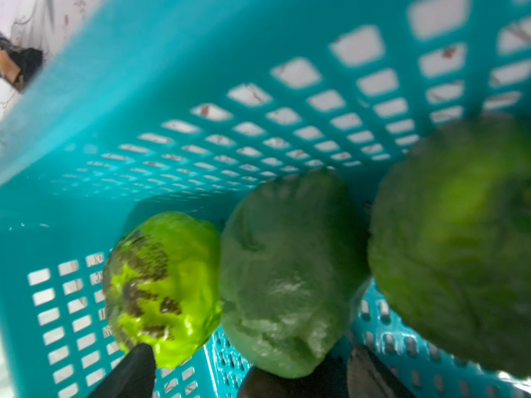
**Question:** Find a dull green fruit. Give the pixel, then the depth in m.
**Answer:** [286, 272], 0.092 meters

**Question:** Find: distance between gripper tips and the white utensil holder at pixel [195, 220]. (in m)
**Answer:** Not found.

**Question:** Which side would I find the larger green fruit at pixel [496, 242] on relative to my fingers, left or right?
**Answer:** Right.

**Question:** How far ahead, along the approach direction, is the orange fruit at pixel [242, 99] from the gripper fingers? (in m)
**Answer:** No orange fruit visible.

